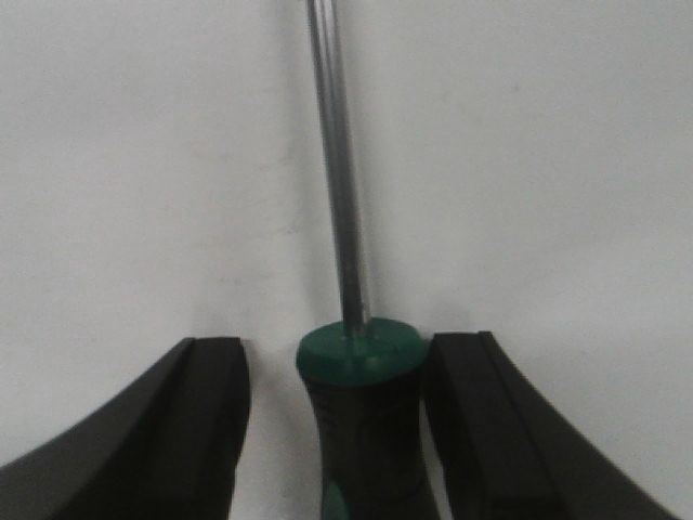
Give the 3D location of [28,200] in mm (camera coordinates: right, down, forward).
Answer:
(-68, -8, 120)

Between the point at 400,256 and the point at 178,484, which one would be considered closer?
the point at 178,484

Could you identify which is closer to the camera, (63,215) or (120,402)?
(120,402)

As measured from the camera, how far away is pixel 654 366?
0.411 ft

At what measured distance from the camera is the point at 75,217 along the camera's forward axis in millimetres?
121

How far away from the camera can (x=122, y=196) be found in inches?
4.73

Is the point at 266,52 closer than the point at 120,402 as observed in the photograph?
No

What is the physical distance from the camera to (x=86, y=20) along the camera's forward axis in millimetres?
113

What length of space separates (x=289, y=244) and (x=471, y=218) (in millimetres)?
41

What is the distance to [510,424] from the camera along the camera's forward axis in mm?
81

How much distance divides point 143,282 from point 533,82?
97mm

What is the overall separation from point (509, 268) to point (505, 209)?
0.013 metres

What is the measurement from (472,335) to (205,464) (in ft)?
0.188

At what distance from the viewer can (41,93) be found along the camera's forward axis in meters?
0.116

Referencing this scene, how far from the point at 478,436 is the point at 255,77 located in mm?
82

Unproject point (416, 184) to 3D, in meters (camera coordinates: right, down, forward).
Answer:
(0.018, -0.011, 0.118)

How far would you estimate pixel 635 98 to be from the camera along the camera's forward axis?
11.5 cm

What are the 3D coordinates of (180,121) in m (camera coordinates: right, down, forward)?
(-0.034, -0.025, 0.117)

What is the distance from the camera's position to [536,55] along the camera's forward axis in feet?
0.370

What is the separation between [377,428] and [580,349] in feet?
0.182

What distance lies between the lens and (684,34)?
0.112 meters
